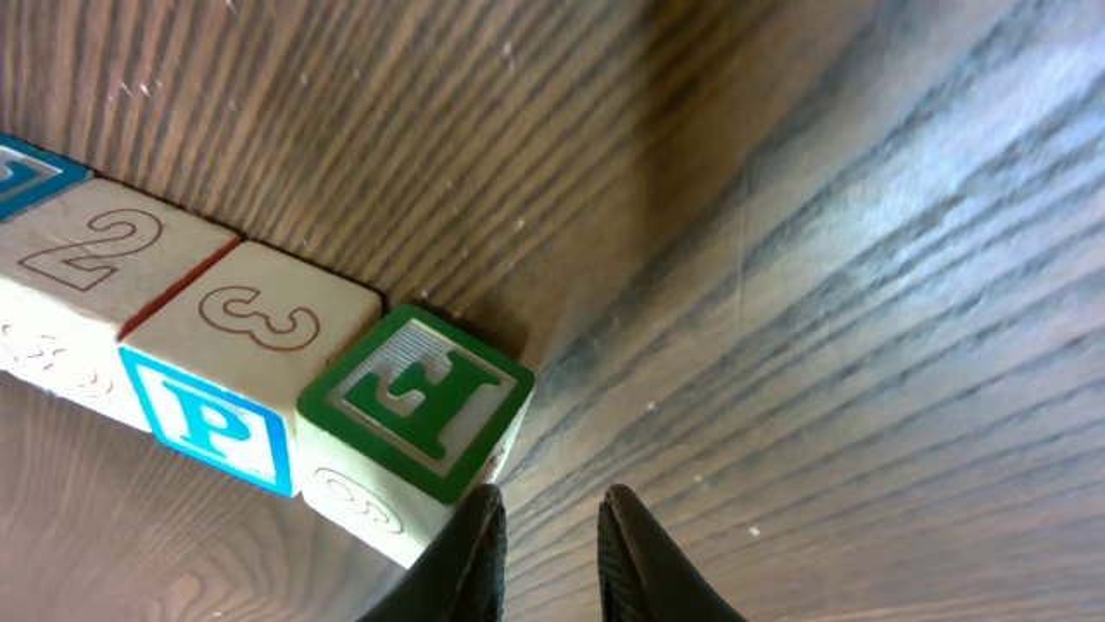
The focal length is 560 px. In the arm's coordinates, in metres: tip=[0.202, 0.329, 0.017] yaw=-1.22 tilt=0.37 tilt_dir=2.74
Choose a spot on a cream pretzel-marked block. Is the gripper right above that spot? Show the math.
Cream pretzel-marked block: at (106, 249)
Where the gripper would land: (579, 403)
Offset right in the image ≈ -0.084 m
Offset up in the image ≈ 0.032 m
Image right, in the arm's axes = (cos(yaw), sin(yaw)) = (cos(-1.22), sin(-1.22)) = (0.344, -0.939)
Image up, in the arm's axes = (-sin(yaw), cos(yaw)) = (0.939, 0.344)
Move = offset right × image right + offset up × image up = -0.084 × (0.344, -0.939) + 0.032 × (0.939, 0.344) = (0.001, 0.090) m
New position = tip + move = (0.202, 0.329) + (0.001, 0.090) = (0.203, 0.419) m
Distance to move = √(0.001² + 0.090²) = 0.090 m
Lined up (within 0.02 m)? 0.090 ≥ 0.02, so no
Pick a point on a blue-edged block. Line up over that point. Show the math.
Blue-edged block: at (40, 173)
Where the gripper would land: (579, 403)
Offset right in the image ≈ -0.106 m
Offset up in the image ≈ 0.040 m
Image right, in the arm's axes = (cos(yaw), sin(yaw)) = (cos(-1.22), sin(-1.22)) = (0.344, -0.939)
Image up, in the arm's axes = (-sin(yaw), cos(yaw)) = (0.939, 0.344)
Move = offset right × image right + offset up × image up = -0.106 × (0.344, -0.939) + 0.040 × (0.939, 0.344) = (0.001, 0.113) m
New position = tip + move = (0.202, 0.329) + (0.001, 0.113) = (0.203, 0.442) m
Distance to move = √(0.001² + 0.113²) = 0.113 m
Lined up to begin with (within 0.02 m)? 0.113 ≥ 0.02, so no
